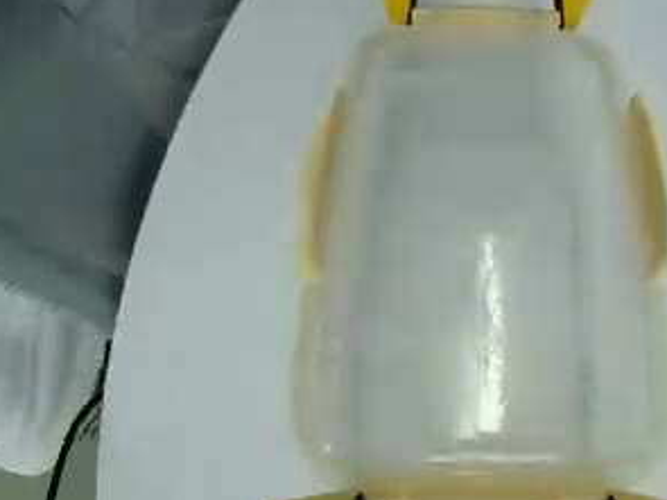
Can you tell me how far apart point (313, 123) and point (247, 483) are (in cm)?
20.0

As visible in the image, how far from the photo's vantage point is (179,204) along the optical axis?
0.280 m

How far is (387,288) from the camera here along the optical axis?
0.603 ft

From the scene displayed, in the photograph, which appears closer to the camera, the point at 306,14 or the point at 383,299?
the point at 383,299

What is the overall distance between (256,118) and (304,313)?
13.5cm

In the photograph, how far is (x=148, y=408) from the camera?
22.9 cm

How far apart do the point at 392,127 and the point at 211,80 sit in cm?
17.2

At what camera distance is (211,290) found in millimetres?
249

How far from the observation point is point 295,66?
0.312 metres

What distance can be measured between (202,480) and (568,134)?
23.7 centimetres

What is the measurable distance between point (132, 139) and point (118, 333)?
0.149 metres

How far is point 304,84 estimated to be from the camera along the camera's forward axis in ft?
0.988

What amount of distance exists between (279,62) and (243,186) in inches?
4.06

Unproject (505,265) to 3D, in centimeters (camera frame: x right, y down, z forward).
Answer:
(6.6, 0.6, 17.6)

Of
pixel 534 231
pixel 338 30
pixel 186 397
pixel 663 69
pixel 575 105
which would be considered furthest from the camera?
pixel 338 30

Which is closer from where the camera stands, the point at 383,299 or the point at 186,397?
the point at 383,299

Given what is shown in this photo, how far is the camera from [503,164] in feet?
0.647

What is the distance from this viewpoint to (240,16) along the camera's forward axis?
359 mm

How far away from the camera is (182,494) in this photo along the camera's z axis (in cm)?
20.6

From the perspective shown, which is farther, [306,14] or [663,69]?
[306,14]

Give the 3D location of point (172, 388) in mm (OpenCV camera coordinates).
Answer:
(-86, 67, 231)

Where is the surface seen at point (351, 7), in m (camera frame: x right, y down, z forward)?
(0.003, -0.182, 0.331)

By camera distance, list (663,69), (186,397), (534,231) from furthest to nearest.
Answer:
(663,69) > (186,397) > (534,231)
